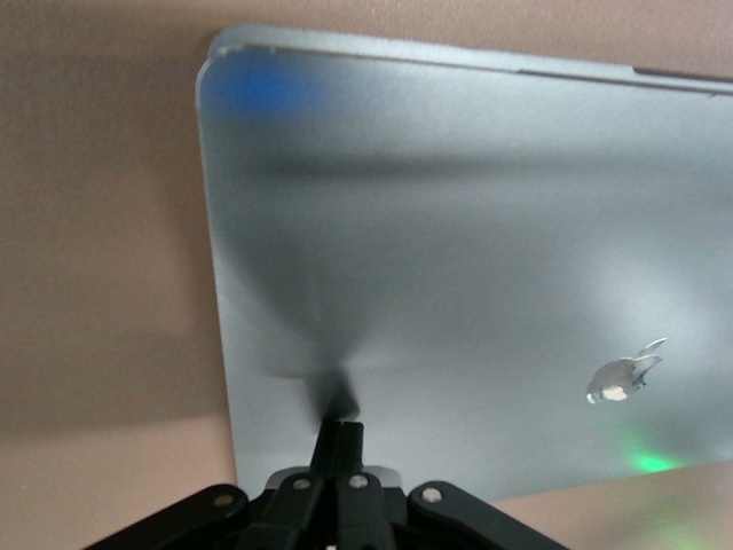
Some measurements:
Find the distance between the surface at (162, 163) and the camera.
4.9 inches, roughly.

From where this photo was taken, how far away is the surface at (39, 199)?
The surface at (39, 199) sits about 4.8 inches away.

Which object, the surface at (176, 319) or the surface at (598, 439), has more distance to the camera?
The surface at (598, 439), it's more distant.

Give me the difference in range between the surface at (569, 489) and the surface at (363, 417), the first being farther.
Roughly 3.0 inches farther from the camera.

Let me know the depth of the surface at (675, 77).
The camera is 5.7 inches from the surface at (675, 77).

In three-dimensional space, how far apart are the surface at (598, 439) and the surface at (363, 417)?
It comes to 5.5 inches.

